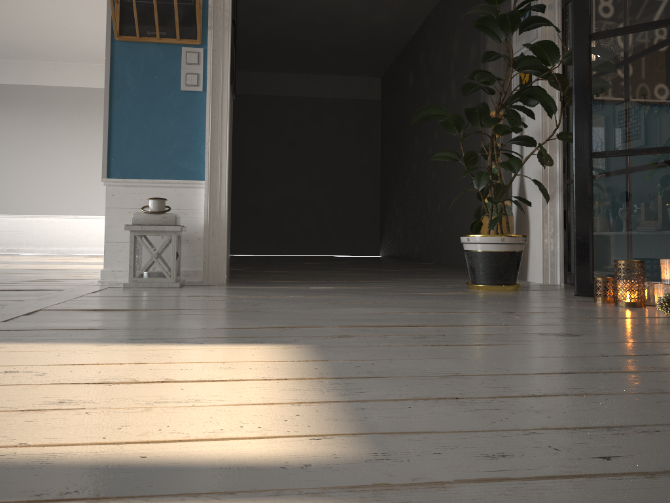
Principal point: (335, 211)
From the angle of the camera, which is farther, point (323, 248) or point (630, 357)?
point (323, 248)

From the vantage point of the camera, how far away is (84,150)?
9085mm

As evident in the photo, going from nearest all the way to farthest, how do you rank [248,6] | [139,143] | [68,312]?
1. [68,312]
2. [139,143]
3. [248,6]

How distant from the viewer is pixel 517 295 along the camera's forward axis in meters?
2.84

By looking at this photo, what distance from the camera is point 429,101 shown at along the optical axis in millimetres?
6934

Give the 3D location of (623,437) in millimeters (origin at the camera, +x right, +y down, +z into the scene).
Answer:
(384, 300, 772)

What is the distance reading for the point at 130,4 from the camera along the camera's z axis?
133 inches

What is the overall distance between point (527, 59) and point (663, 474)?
2.77 meters

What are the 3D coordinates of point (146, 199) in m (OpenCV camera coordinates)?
(-1.09, -0.07, 3.35)

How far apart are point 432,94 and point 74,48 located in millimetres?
5284

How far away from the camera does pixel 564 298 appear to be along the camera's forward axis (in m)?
2.66

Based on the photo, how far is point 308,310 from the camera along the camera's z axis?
2.12 metres

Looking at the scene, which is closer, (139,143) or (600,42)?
(600,42)

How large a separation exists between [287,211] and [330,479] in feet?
29.1

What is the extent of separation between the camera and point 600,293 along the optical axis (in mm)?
2478

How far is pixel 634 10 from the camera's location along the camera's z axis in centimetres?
258

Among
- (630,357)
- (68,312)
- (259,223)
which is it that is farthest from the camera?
(259,223)

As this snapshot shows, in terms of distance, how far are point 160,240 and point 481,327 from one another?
74.9 inches

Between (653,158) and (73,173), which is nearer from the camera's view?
(653,158)

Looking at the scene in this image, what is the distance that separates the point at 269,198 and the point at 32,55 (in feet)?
13.7

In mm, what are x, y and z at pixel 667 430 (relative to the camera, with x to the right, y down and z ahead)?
(460, 302, 800)

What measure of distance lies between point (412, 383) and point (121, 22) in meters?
3.05

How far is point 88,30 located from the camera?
7675mm
